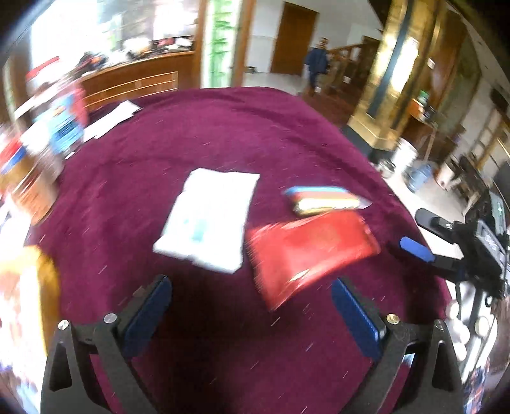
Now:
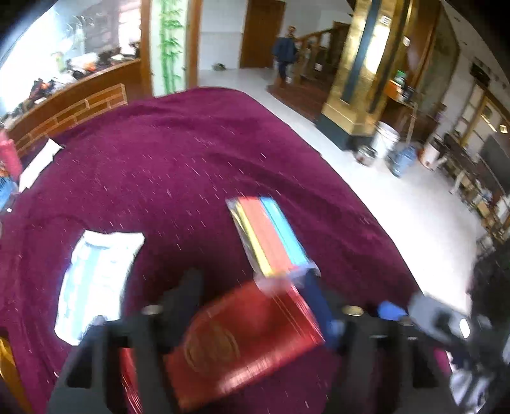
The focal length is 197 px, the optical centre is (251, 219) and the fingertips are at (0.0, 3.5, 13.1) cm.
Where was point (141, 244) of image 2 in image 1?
[257, 180]
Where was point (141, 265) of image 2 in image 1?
[257, 195]
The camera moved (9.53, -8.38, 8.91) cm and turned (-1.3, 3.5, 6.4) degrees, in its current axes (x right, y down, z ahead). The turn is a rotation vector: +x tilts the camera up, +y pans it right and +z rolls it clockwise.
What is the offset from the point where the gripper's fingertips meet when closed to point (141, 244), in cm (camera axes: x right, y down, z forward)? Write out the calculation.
In image 1: (257, 180)
Lens distortion: too large to triangulate
Depth by eye ≈ 17.3 cm
Right of the camera ≈ -11.1 cm
Down from the camera ≈ 2.5 cm
Offset = (right, down, depth) − fingertips = (-11.1, 2.5, 17.3) − (0.0, 3.5, 13.1) = (-11.1, -1.0, 4.2) cm
Would closing now pinch that exact spot? no
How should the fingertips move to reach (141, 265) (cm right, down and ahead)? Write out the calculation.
In image 1: (257, 195)
Lens distortion: too large to triangulate
Depth by eye ≈ 16.8 cm
Right of the camera ≈ -10.9 cm
Down from the camera ≈ 4.5 cm
Offset = (right, down, depth) − fingertips = (-10.9, 4.5, 16.8) − (0.0, 3.5, 13.1) = (-10.9, 1.0, 3.7) cm
Would closing now pinch that exact spot? no
